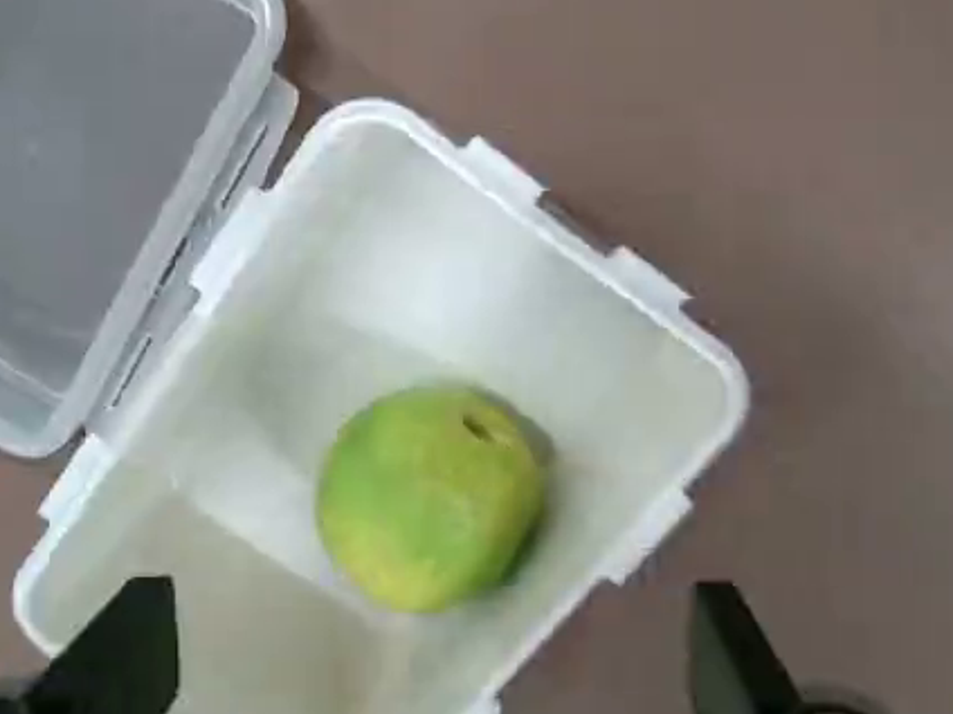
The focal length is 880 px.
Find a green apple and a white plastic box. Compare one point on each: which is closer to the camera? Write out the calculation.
Green apple: pixel (432, 479), depth ~ 28.6 cm
White plastic box: pixel (23, 241), depth ~ 36.2 cm
Depths: 28.6 < 36.2
Closer: green apple
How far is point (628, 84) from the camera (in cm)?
32.8
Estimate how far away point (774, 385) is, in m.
0.355
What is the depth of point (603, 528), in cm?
28.0
